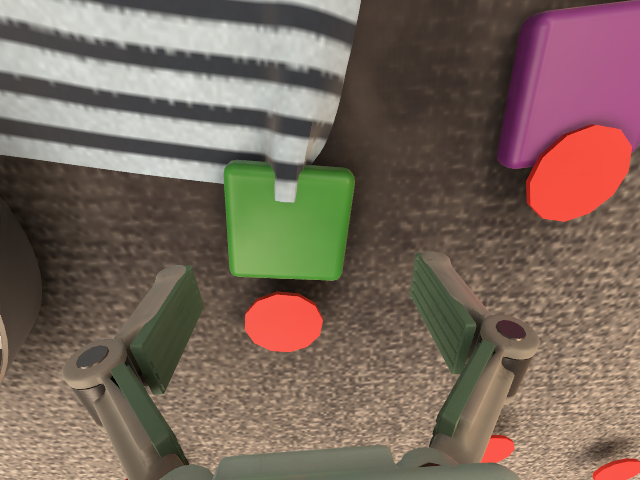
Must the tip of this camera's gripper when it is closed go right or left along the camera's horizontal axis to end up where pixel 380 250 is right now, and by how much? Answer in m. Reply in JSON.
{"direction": "right", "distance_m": 0.047}

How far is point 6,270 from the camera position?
0.157 m

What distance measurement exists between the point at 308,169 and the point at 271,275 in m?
0.068

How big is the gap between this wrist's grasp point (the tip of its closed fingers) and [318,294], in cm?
8.2

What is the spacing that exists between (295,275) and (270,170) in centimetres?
6.5

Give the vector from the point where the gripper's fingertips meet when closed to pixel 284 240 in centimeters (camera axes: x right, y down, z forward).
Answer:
(-1.4, -1.8, 3.4)

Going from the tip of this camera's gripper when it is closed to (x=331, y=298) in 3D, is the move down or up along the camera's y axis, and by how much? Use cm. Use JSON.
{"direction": "down", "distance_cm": 2.5}

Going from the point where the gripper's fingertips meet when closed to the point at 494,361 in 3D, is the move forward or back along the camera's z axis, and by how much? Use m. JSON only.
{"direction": "back", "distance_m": 0.054}

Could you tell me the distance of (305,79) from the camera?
0.137m

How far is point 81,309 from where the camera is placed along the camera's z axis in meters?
0.210

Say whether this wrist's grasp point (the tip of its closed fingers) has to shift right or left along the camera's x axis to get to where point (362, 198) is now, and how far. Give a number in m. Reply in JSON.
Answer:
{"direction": "right", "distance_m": 0.032}

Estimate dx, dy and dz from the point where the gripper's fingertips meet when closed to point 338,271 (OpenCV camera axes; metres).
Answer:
(0.017, 0.001, 0.046)

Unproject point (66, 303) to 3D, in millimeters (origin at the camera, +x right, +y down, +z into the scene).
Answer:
(-176, 44, 206)

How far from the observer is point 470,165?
6.84 inches

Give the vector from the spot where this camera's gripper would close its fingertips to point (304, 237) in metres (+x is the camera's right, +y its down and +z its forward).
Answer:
(-0.003, -0.020, 0.034)

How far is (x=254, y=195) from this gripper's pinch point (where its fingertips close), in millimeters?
54

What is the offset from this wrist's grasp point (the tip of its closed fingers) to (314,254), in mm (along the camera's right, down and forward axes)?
(3, -10, 39)

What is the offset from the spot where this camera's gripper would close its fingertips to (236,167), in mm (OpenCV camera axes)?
(-36, -55, 16)

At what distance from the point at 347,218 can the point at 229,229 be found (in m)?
0.066

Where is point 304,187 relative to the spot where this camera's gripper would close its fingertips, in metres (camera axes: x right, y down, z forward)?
(-0.002, -0.046, 0.020)
